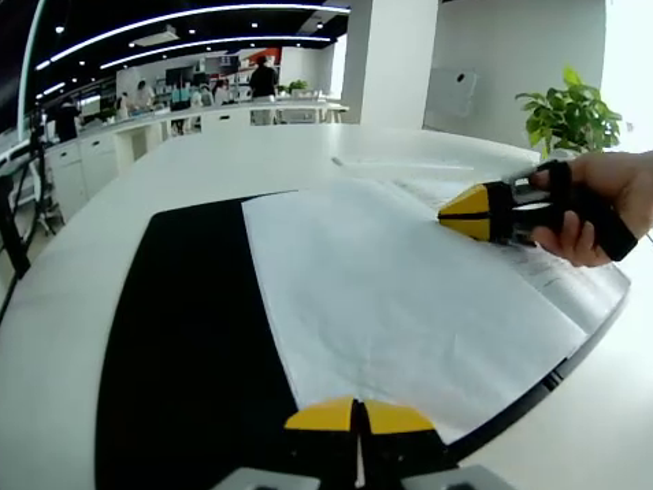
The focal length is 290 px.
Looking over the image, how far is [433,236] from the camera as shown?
0.807 ft

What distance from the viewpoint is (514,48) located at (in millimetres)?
1949

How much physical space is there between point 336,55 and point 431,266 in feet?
22.616

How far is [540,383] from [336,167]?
408 mm

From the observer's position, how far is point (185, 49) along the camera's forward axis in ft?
14.882

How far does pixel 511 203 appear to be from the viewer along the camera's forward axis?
0.685 ft

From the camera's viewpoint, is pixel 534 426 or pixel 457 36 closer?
pixel 534 426

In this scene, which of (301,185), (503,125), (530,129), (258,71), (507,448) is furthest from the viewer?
(258,71)

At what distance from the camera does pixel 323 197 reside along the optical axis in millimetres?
322

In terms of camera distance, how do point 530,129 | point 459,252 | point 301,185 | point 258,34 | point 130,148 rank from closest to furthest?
1. point 459,252
2. point 301,185
3. point 530,129
4. point 130,148
5. point 258,34

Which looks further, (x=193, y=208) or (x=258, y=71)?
(x=258, y=71)

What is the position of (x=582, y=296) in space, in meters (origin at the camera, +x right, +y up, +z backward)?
(0.213, -0.039, -0.168)

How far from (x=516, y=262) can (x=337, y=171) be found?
0.295 m

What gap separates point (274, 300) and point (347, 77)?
3.199 meters

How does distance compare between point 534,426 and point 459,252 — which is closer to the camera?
point 534,426

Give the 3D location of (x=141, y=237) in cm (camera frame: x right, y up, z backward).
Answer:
(-19.1, 1.2, -25.3)

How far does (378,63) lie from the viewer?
2398 mm

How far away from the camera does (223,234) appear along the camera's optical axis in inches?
10.01

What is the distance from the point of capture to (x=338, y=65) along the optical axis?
5585 mm

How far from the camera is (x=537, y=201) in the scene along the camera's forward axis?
0.646ft

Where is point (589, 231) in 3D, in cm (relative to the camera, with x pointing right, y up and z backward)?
(19.9, 1.5, -15.2)

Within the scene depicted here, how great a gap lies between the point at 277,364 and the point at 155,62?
6927mm

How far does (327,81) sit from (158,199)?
6613 millimetres
